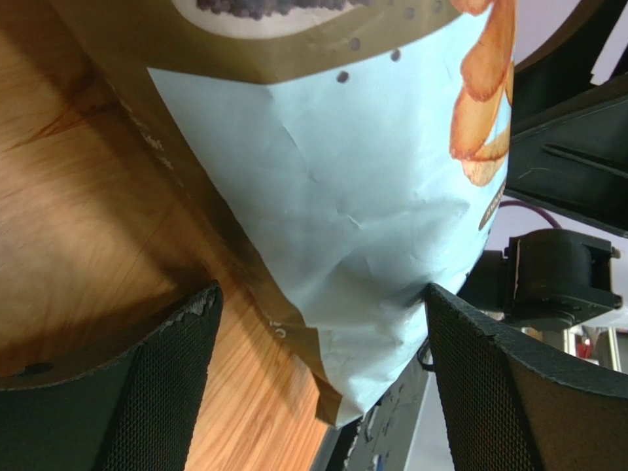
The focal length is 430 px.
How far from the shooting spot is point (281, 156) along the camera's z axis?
91 mm

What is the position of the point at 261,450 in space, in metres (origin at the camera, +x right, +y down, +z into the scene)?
(-0.022, 0.093, 0.183)

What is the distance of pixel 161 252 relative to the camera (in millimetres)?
132

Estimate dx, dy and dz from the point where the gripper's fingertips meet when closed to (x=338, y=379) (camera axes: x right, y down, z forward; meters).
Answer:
(0.008, 0.037, 0.020)

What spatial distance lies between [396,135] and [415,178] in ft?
0.047

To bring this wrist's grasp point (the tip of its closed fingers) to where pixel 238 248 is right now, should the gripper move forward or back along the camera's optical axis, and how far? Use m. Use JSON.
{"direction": "back", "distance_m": 0.030}

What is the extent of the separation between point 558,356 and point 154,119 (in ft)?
0.321

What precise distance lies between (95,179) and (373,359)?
114mm

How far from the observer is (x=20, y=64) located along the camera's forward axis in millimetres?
95

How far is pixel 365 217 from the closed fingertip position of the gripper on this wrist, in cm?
4.9

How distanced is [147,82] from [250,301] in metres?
0.108

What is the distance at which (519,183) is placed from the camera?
18.2 cm

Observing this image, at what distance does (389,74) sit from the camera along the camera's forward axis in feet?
0.268

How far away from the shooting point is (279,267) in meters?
0.121

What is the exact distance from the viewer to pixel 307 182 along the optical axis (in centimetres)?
9.7

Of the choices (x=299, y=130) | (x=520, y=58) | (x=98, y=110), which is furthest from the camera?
(x=520, y=58)

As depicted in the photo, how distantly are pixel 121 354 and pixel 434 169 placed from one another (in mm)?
80

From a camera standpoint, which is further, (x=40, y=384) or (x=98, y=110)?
(x=98, y=110)

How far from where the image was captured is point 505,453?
0.270 ft

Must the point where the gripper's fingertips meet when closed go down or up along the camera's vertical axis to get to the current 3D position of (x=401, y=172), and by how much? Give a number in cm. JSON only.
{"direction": "up", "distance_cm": 3.5}

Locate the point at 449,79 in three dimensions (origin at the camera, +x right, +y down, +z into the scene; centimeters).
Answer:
(2.8, -3.3, 8.8)

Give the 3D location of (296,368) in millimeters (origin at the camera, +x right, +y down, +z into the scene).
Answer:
(-9, 65, 208)

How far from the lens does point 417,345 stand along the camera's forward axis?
0.545 feet

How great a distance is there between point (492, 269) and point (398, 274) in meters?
0.318

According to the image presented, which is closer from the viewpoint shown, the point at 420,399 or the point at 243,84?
the point at 243,84

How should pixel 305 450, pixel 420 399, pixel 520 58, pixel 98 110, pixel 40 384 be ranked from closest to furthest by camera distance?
pixel 40 384, pixel 98 110, pixel 305 450, pixel 420 399, pixel 520 58

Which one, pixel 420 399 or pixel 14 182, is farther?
pixel 420 399
